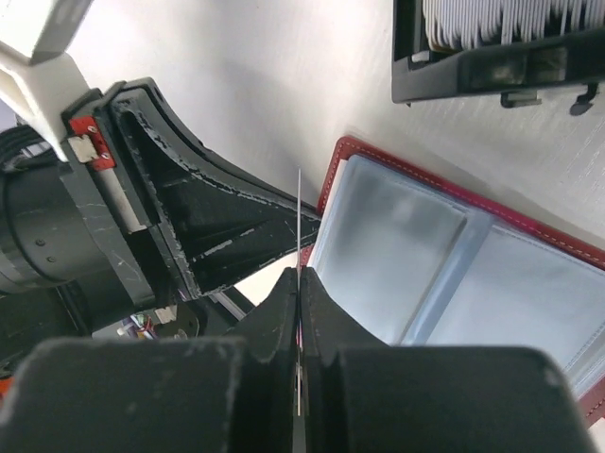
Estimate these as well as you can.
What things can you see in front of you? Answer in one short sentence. I see an open wallet-like item with clear pockets, a black object with white ridges, a black robot arm or gripper, and a pale surface.
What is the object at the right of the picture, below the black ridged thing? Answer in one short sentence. It looks like an open wallet with clear plastic pockets and a dark red stitched edge.
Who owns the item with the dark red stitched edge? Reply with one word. Unknown
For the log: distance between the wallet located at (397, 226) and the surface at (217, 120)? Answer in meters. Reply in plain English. 0.139 m
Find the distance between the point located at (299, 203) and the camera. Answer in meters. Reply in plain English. Around 0.201 m.
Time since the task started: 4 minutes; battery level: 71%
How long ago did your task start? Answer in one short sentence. The task started 4 minutes ago.
